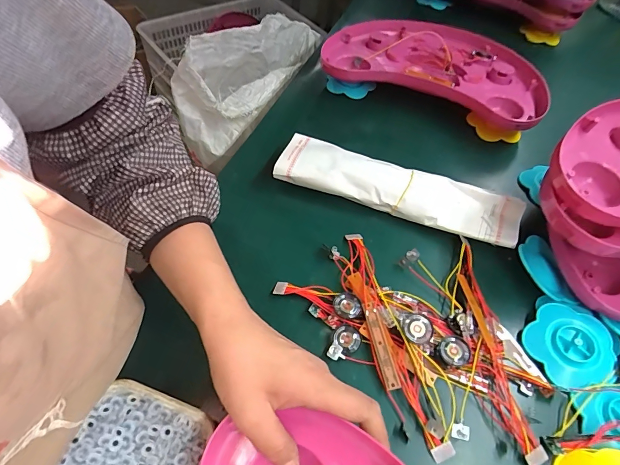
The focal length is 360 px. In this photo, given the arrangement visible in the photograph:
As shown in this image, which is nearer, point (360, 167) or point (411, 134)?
point (360, 167)

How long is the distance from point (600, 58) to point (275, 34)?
2.944 ft

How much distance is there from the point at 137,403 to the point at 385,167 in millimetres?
346

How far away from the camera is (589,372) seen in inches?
13.20

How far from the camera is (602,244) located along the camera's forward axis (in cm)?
32.7

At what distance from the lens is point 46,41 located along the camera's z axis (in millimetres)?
189

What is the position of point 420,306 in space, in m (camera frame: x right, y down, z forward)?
(0.111, 0.074, 0.368)

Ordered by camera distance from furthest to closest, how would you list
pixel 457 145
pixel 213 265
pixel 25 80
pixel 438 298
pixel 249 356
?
1. pixel 457 145
2. pixel 438 298
3. pixel 213 265
4. pixel 249 356
5. pixel 25 80

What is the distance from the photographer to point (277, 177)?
17.49 inches

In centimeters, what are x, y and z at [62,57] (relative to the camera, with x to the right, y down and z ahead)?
(-13.6, -9.6, 20.1)

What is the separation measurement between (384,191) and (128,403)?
12.57 inches

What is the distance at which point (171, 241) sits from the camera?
0.282 m

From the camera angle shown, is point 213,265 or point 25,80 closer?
point 25,80

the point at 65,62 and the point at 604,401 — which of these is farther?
the point at 604,401

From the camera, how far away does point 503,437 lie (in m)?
0.314

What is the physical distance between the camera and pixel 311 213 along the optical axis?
0.455m

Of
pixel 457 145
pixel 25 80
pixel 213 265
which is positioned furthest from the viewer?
pixel 457 145

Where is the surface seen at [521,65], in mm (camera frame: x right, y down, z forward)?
(335, -265, 578)

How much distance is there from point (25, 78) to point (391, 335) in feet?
1.064

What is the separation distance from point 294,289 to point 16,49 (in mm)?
275

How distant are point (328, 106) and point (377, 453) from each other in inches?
19.62

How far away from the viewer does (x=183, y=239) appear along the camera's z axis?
11.20 inches

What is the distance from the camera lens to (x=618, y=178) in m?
0.359
